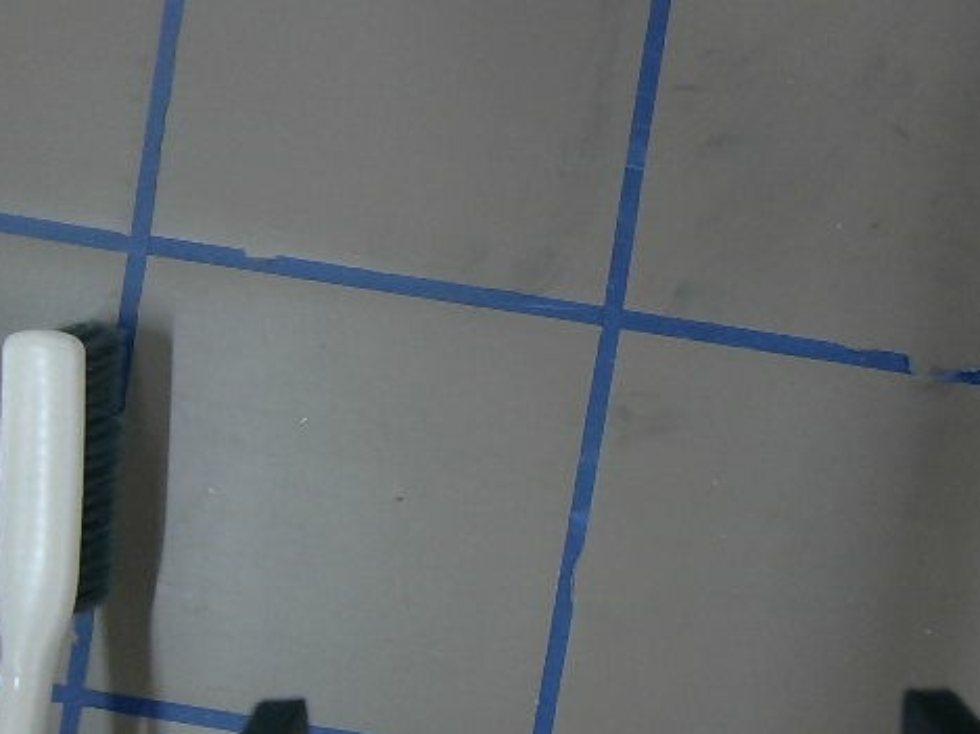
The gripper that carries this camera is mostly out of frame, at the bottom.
- the brush handle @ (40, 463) left-right relation to gripper: left
- the brush handle camera distance: 443mm
